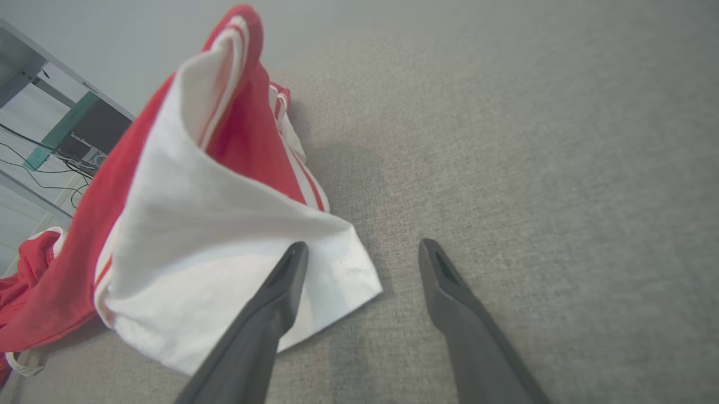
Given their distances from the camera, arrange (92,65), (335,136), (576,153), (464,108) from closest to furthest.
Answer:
(576,153) < (464,108) < (335,136) < (92,65)

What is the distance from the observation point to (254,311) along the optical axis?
0.238 ft

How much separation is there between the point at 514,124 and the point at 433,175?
39 millimetres

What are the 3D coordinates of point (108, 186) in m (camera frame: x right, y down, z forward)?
(-0.104, -0.006, 0.112)

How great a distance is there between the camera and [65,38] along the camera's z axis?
0.53 metres

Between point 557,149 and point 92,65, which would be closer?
point 557,149

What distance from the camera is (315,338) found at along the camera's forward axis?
0.10 m

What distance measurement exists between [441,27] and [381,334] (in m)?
0.19

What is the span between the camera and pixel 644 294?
0.228ft

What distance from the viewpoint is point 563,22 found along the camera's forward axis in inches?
5.26

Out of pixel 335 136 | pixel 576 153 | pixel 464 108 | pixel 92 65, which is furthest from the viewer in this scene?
pixel 92 65

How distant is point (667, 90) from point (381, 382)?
0.14 metres

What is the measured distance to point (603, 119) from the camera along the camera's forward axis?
98mm

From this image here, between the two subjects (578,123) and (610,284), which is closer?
(610,284)

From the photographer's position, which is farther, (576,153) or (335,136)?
(335,136)

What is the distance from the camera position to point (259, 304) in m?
0.07

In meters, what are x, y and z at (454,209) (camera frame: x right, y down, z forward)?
(0.037, 0.003, 0.108)

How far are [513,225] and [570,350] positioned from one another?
39 mm

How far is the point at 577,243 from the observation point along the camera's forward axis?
0.271 feet

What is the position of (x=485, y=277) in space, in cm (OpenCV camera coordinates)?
(4.1, 2.5, 9.0)

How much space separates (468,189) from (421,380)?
69 millimetres

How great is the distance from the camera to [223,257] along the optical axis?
0.364 ft

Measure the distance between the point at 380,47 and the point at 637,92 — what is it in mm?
167
